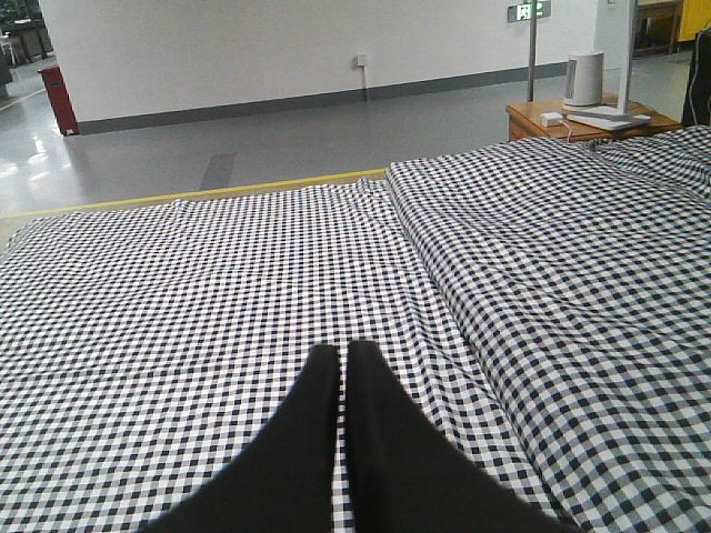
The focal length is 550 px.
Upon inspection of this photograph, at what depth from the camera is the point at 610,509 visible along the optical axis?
49.9 cm

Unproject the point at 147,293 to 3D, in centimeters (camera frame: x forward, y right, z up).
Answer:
(108.1, -38.1, -10.1)

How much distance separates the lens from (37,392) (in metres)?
0.849

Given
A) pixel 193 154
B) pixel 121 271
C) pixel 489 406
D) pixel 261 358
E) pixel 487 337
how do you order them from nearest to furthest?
pixel 489 406
pixel 487 337
pixel 261 358
pixel 121 271
pixel 193 154

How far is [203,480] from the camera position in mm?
648

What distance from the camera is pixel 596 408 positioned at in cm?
58.2

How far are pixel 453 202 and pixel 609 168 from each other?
34.2cm

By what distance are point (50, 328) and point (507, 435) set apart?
0.815m

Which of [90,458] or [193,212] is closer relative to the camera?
[90,458]

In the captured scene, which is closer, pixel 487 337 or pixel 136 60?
pixel 487 337

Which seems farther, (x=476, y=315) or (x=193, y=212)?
(x=193, y=212)

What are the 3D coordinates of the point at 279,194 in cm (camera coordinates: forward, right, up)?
(150.2, -17.1, 12.9)

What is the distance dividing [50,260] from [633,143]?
1459 millimetres

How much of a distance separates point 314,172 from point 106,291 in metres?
2.131

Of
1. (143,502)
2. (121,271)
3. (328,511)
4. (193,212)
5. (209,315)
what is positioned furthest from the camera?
(193,212)

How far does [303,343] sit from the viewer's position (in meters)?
0.874

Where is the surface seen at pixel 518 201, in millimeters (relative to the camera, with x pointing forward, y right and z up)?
(1108, 354, 82)

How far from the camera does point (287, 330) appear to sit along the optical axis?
0.911 m

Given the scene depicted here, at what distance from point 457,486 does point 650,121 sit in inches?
74.38

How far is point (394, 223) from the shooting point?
1.241 m

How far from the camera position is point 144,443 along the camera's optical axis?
71.3cm

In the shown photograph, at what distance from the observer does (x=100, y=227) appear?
1.437 meters

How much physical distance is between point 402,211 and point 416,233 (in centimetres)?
12.5
